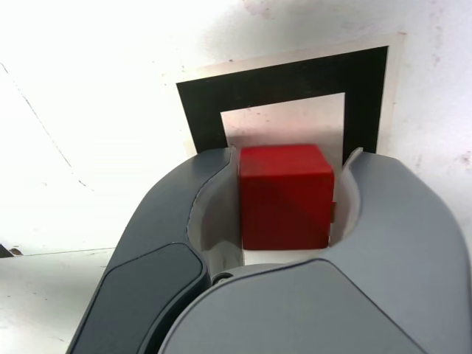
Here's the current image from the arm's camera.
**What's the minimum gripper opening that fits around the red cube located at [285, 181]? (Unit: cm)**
3.9 centimetres

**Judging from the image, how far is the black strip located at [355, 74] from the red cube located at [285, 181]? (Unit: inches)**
2.4 inches

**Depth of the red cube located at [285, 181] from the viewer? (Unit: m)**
0.120 metres

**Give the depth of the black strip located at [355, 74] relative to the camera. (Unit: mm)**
132 millimetres

